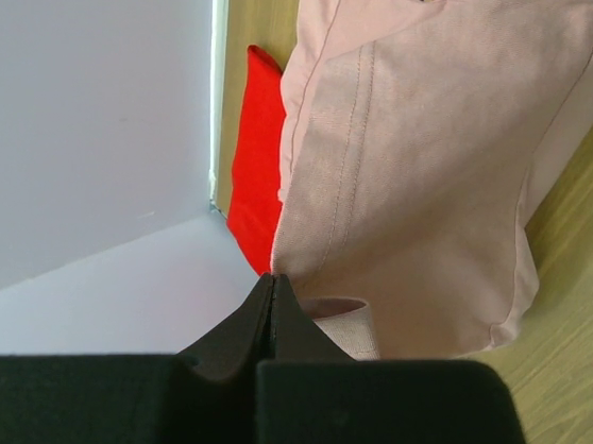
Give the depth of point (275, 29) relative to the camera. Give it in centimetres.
~45.4 cm
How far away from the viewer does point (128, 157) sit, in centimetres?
~58.7 cm
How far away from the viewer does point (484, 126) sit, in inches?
~9.3 in
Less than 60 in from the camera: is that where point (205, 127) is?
yes
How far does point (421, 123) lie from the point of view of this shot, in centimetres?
~21.8 cm
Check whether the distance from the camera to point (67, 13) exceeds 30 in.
no
